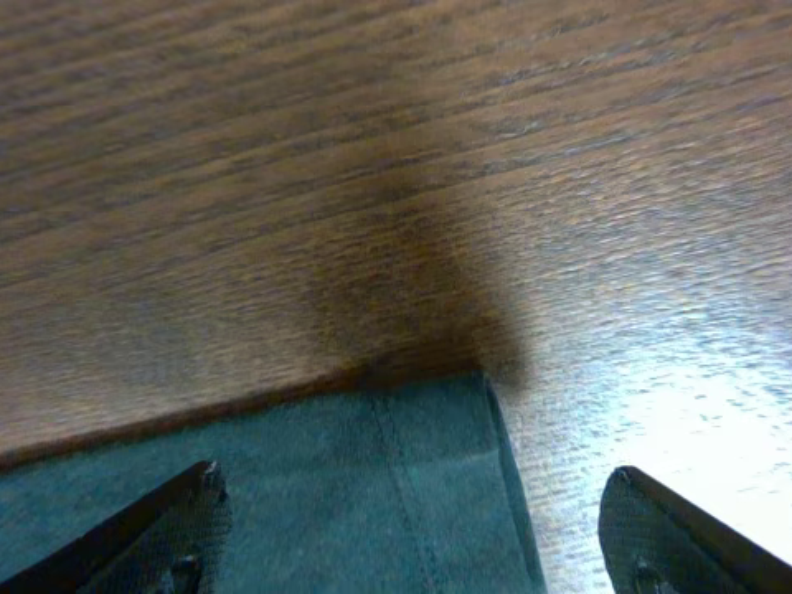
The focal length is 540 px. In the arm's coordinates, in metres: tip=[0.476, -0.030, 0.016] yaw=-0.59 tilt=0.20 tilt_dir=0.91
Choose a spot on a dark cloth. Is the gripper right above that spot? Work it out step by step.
Dark cloth: at (377, 497)
Going straight down, the gripper lands at: (412, 432)
Gap right in the image ~ -0.008 m
Gap up in the image ~ -0.016 m
Image right, in the arm's axes = (cos(yaw), sin(yaw)) = (cos(-0.59), sin(-0.59)) = (0.831, -0.556)
Image up, in the arm's axes = (-sin(yaw), cos(yaw)) = (0.556, 0.831)
Move = gap right * image right + gap up * image up = -0.008 * (0.831, -0.556) + (-0.016) * (0.556, 0.831) = (-0.016, -0.009) m
Target = tip + move = (0.476, -0.030) + (-0.016, -0.009) = (0.460, -0.039) m
Distance to move = sqrt((-0.016)**2 + (-0.009)**2) = 0.018 m
Lined up (within 0.02 m)? 0.018 < 0.02, so yes
